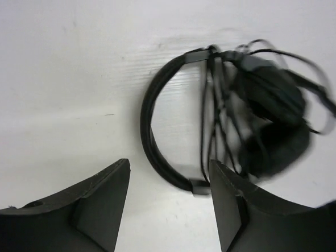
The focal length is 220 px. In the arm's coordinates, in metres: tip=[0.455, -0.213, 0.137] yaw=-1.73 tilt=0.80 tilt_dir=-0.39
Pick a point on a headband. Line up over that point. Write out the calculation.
Headband: pixel (150, 131)
Where the gripper would land: (154, 144)
Error right in the image ≈ -0.004 m
Error up in the image ≈ 0.014 m
Image right, in the arm's axes = (cos(yaw), sin(yaw)) = (cos(-1.73), sin(-1.73)) = (-0.159, -0.987)
Image up, in the arm's axes = (-sin(yaw), cos(yaw)) = (0.987, -0.159)
Move = error right × image right + error up × image up = -0.004 × (-0.159, -0.987) + 0.014 × (0.987, -0.159) = (0.014, 0.002) m
Goal = tip + move = (0.455, -0.213) + (0.014, 0.002) = (0.469, -0.211) m
Distance to move = √(0.014² + 0.002²) = 0.014 m
Lined up before the move (within 0.02 m)? 0.014 < 0.02, so yes
